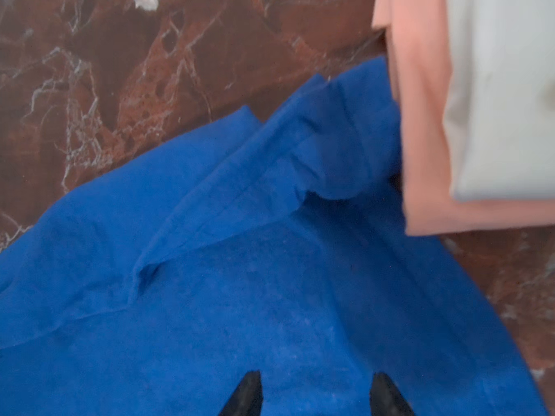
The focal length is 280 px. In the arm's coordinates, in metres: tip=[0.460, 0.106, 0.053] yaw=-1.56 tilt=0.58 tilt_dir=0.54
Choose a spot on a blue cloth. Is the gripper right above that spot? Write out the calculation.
Blue cloth: pixel (233, 258)
Where the gripper would land: (334, 343)
Gap right in the picture: about -0.054 m
Gap up in the picture: about 0.036 m
Picture right, in the arm's axes = (cos(yaw), sin(yaw)) = (cos(-1.56), sin(-1.56)) = (0.011, -1.000)
Picture up, in the arm's axes = (-sin(yaw), cos(yaw)) = (1.000, 0.011)
Move = gap right * picture right + gap up * picture up = -0.054 * (0.011, -1.000) + 0.036 * (1.000, 0.011) = (0.035, 0.054) m
Goal = tip + move = (0.460, 0.106) + (0.035, 0.054) = (0.495, 0.160) m
Distance to move = sqrt(0.035^2 + 0.054^2) = 0.064 m
Lined up (within 0.02 m)? 0.064 >= 0.02, so no
